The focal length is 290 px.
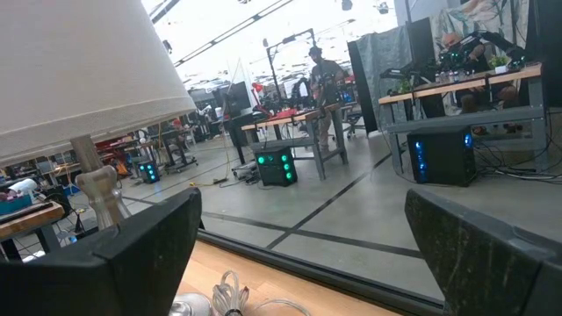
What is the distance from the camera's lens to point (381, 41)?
419.7 centimetres

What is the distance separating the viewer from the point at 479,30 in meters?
3.175

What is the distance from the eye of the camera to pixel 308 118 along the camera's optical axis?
346.1 cm

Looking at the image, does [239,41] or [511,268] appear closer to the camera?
[511,268]

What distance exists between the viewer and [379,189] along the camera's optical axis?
2920 millimetres

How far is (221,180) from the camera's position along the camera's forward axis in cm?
471.0

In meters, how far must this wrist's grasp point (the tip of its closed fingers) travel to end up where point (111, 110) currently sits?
0.188

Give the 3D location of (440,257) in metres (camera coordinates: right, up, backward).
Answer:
(0.050, -0.031, -0.088)

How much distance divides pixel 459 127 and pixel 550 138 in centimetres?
73.8

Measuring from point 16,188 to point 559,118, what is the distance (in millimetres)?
4955

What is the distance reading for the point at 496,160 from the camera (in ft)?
9.429

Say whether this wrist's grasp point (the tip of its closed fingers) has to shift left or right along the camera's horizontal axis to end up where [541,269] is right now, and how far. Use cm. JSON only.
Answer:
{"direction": "right", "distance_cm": 4.3}

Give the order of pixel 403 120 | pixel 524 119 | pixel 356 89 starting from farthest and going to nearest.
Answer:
pixel 356 89, pixel 403 120, pixel 524 119

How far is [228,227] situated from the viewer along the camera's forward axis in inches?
115.08

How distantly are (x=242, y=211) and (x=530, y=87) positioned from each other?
2916 mm

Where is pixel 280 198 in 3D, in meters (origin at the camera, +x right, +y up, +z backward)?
(0.011, -0.482, -3.393)

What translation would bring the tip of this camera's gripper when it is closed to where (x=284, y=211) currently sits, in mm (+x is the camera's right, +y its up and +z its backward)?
(36, -541, -2861)

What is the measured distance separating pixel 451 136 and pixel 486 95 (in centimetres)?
52.3

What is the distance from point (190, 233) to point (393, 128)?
322.5 centimetres

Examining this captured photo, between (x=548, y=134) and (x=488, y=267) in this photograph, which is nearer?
(x=488, y=267)

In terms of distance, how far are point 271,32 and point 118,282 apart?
563.9 cm

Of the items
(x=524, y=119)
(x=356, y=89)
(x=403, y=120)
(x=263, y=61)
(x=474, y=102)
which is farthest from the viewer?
(x=263, y=61)

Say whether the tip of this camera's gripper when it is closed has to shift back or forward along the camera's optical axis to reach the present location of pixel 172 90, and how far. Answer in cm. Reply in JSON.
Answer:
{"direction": "forward", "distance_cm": 17.0}

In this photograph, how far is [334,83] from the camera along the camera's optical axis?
4.161 meters

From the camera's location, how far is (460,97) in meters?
2.786

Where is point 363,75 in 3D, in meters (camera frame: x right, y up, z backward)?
(1.362, 1.340, -4.605)

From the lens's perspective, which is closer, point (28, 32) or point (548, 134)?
point (28, 32)
